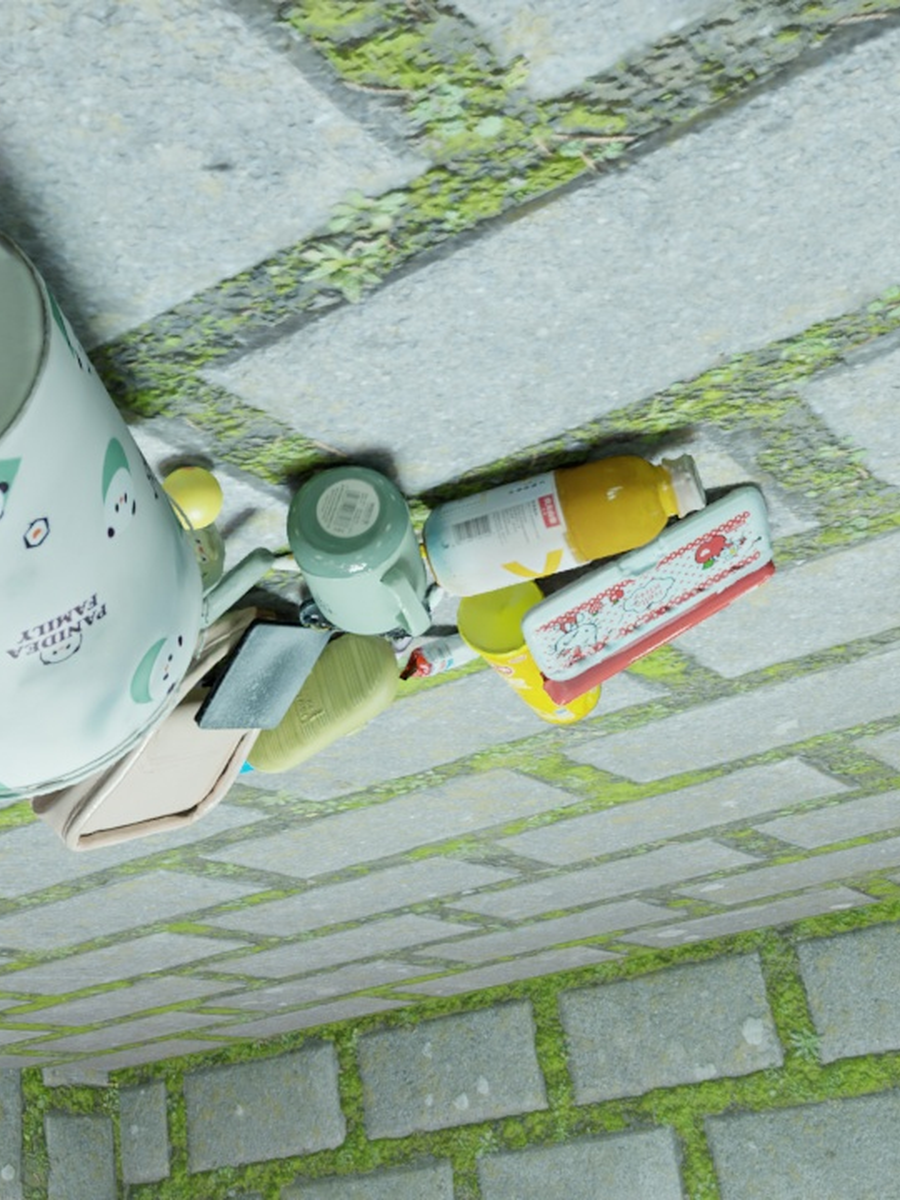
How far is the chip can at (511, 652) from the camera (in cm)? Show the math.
Edges: (488, 592), (567, 724)
True size across the line of sight ≈ 12.8 cm
Apparent size = √((567 - 488)² + (724 - 592)²) = 154 px
Focal length ≈ 1530 px
Distance from the camera = focal length × true size / apparent size = 1530 × 12.8 / 154 = 127.2 cm
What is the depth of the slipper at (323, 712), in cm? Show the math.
Edges: (380, 637), (277, 773)
True size across the line of sight ≈ 14.6 cm
Apparent size = √((380 - 277)² + (773 - 637)²) = 171 px
Distance from the camera = focal length × true size / apparent size = 1530 × 14.6 / 171 = 130.6 cm
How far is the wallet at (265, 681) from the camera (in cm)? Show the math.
Edges: (198, 724), (332, 632)
True size across the line of sight ≈ 12.8 cm
Apparent size = √((332 - 198)² + (724 - 632)²) = 163 px
Distance from the camera = focal length × true size / apparent size = 1530 × 12.8 / 163 = 120.1 cm
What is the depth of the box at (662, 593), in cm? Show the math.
Edges: (534, 661), (768, 521)
True size across the line of sight ≈ 20.6 cm
Apparent size = √((768 - 534)² + (661 - 521)²) = 273 px
Distance from the camera = focal length × true size / apparent size = 1530 × 20.6 / 273 = 115.5 cm
